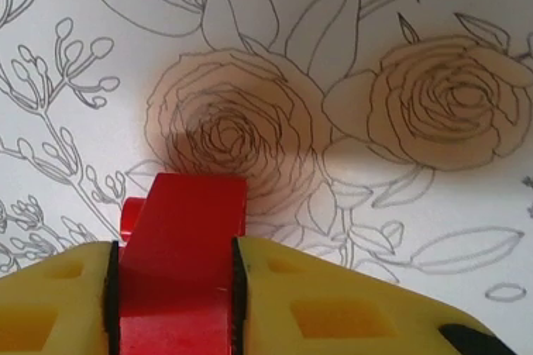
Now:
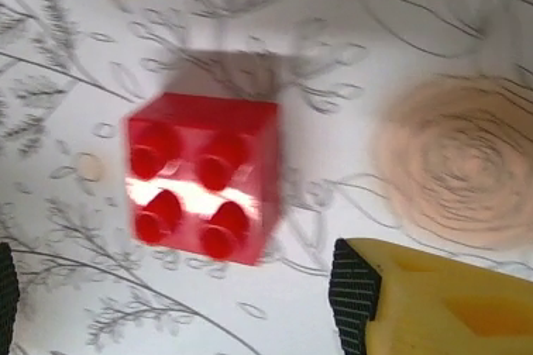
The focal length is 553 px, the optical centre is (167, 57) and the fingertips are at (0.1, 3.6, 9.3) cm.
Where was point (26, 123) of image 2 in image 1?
out of view
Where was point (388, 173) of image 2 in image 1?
[164, 157]
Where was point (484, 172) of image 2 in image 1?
[241, 142]
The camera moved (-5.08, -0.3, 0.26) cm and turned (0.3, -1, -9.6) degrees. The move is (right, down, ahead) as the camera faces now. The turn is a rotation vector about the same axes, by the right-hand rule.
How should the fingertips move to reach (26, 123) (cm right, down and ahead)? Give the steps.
In image 1: out of view, so can't triangulate
Depth ≈ 16.4 cm
Right of the camera = (x − centre x) × depth ÷ focal length = (26 − 167) × 16.4 ÷ 553 = -4.2 cm
Down from the camera = (y − centre y) × depth ÷ focal length = (123 − 57) × 16.4 ÷ 553 = 2.0 cm
Offset = (right, down, depth) − fingertips = (-4.2, 2.0, 16.4) − (0.1, 3.6, 9.3) = (-4.3, -1.6, 7.1) cm
If I closed now, would that point be between the fingertips? no
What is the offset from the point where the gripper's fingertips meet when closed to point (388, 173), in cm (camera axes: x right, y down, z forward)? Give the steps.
In image 1: (164, 157)
Lens distortion: small
Without the rotation = (164, 157) rotated by (-0.3, 1, 9.6) degrees = (157, 159)
Shift in x = 157 − 388 = -231 px
Pixels from centre = 157 − 167 = -10 px
Depth = (focal length × move right − pixels from centre × move ahead) ÷ shift = (553 × (-5.08) − (-10) × 0.26) ÷ (-231) = (-2809.24 − (-2.6)) ÷ (-231) = -2806.64 ÷ (-231) = 12.1 cm
Right of the camera = (x − centre x) × depth ÷ focal length = (388 − 167) × 12.1 ÷ 553 = 4.8 cm
Down from the camera = (y − centre y) × depth ÷ focal length = (173 − 57) × 12.1 ÷ 553 = 2.5 cm
Offset = (right, down, depth) − fingertips = (4.8, 2.5, 12.1) − (0.1, 3.6, 9.3) = (4.7, -1.1, 2.8) cm
If I closed now, would that point be between the fingertips? no
